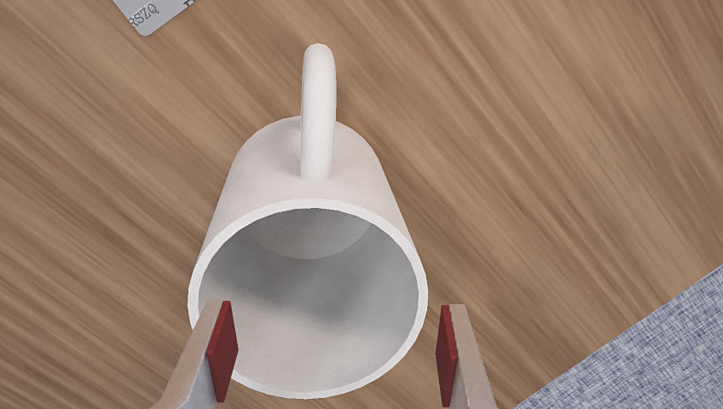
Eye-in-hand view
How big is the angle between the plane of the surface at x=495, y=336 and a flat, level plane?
0°
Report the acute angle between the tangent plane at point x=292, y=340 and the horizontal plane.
90°
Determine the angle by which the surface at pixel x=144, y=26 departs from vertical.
90°
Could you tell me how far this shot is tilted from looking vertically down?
25°
